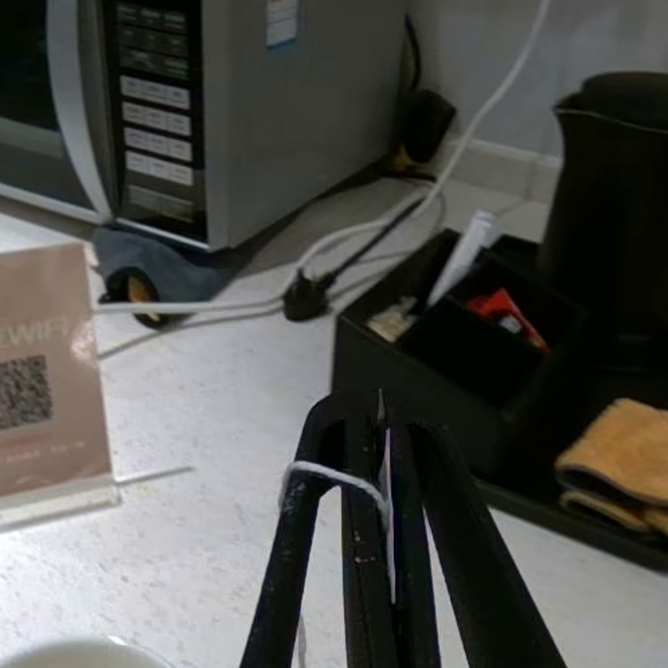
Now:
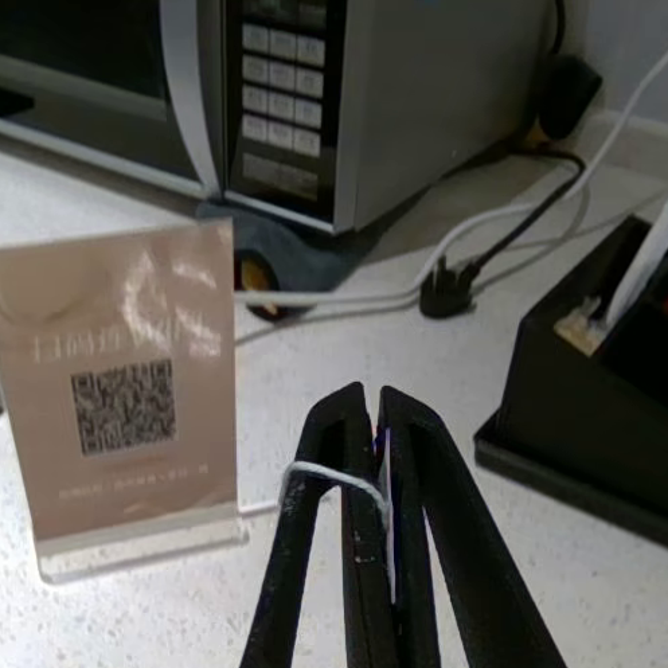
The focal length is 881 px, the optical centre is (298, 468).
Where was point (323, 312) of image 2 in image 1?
[200, 318]
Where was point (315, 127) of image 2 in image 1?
[186, 161]
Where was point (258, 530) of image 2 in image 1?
[130, 495]
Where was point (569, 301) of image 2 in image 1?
[386, 301]
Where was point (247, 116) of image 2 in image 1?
[130, 152]
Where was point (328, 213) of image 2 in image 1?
[203, 233]
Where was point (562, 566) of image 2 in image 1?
hidden
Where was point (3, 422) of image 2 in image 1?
out of view
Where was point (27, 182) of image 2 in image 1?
out of view
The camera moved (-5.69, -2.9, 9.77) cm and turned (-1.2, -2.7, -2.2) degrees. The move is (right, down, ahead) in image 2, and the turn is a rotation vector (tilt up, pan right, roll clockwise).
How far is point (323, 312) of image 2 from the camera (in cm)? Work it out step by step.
In image 1: (200, 318)
Lens distortion: small
With the camera's turn undone = (200, 318) rotated by (1.2, 2.7, 2.2) degrees = (248, 297)
Disparity in x = 248 − 323 = -75 px
Pixels from centre = 248 − 298 = -50 px
Depth = (focal length × move right − pixels from centre × move ahead) ÷ disparity = (881 × (-5.69) − (-50) × 9.77) ÷ (-75) = (-5012.89 − (-488.5)) ÷ (-75) = -4524.39 ÷ (-75) = 60.3 cm
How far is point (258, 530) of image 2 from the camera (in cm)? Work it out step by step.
In image 1: (130, 495)
Lens distortion: small
With the camera's turn undone = (130, 495) rotated by (1.2, 2.7, 2.2) degrees = (172, 471)
Disparity in x = 172 − 258 = -86 px
Pixels from centre = 172 − 298 = -126 px
Depth = (focal length × move right − pixels from centre × move ahead) ÷ disparity = (881 × (-5.69) − (-126) × 9.77) ÷ (-86) = (-5012.89 − (-1231.02)) ÷ (-86) = -3781.87 ÷ (-86) = 44.0 cm
